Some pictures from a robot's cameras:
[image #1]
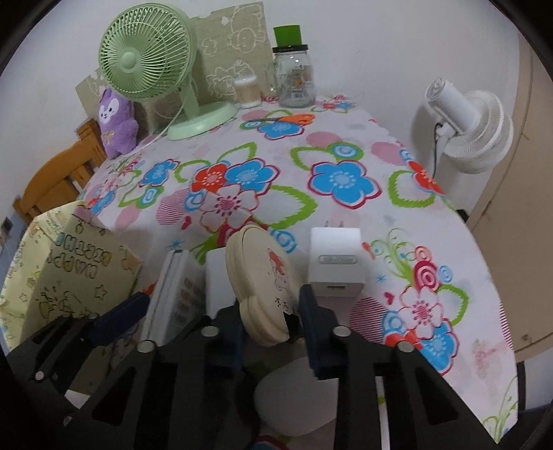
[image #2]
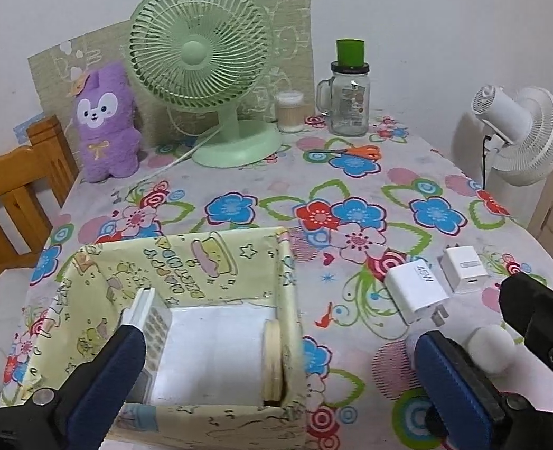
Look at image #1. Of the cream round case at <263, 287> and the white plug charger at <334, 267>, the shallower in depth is the cream round case.
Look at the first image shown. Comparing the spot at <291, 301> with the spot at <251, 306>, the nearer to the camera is the spot at <251, 306>.
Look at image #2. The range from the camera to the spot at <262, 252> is 10.6 inches.
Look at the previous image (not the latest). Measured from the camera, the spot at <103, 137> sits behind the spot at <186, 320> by 10.3 inches.
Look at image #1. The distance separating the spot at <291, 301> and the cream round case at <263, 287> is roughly 1.0 inches.
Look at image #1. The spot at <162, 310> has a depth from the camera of 4.5 inches.
